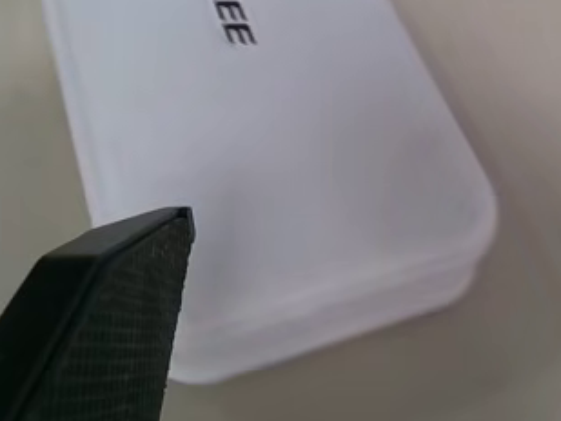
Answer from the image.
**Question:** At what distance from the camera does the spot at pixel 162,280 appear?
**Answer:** The photo places the spot at pixel 162,280 at a depth of 0.093 meters.

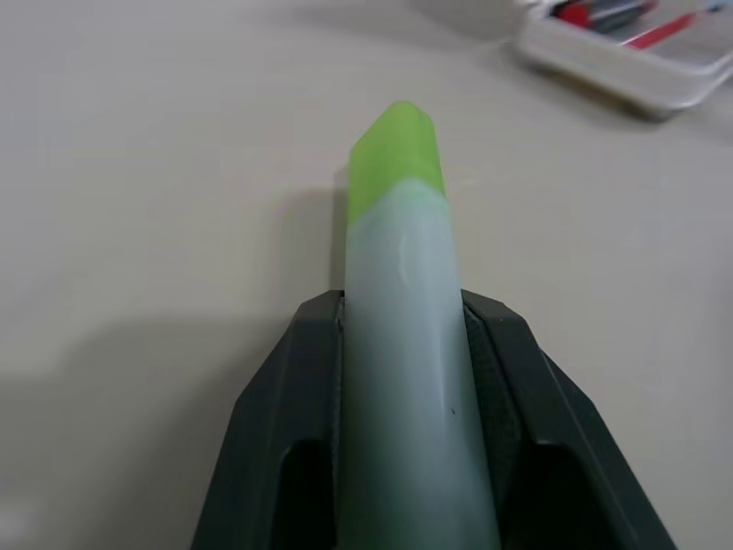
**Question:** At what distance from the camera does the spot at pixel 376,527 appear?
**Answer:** The photo places the spot at pixel 376,527 at a depth of 0.066 meters.

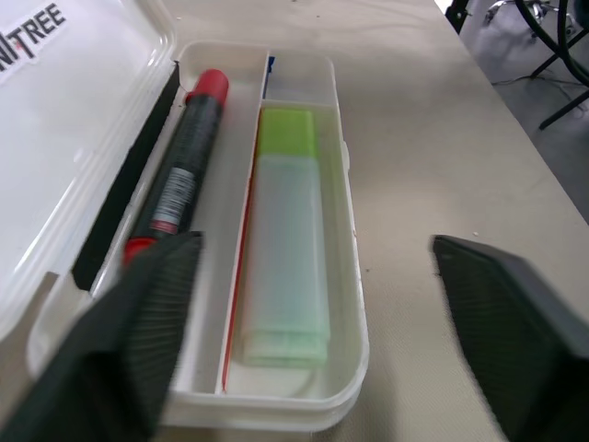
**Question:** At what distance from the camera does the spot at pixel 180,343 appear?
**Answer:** The photo places the spot at pixel 180,343 at a depth of 0.087 meters.

